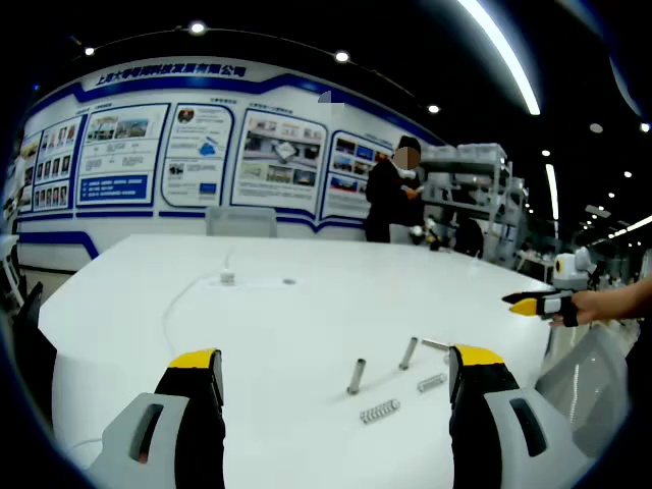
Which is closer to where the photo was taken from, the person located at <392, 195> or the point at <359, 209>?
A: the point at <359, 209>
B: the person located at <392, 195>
B: the person located at <392, 195>
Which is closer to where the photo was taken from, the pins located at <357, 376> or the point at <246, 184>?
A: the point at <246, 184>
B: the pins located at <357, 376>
B: the pins located at <357, 376>
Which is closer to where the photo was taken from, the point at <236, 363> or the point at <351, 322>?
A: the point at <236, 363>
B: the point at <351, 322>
A: the point at <236, 363>
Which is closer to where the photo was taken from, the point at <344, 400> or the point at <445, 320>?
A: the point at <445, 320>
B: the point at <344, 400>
B: the point at <344, 400>
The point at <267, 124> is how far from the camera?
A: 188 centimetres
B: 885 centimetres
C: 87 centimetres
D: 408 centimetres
A: 188 centimetres
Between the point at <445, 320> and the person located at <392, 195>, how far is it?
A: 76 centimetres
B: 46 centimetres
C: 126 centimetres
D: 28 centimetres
C: 126 centimetres
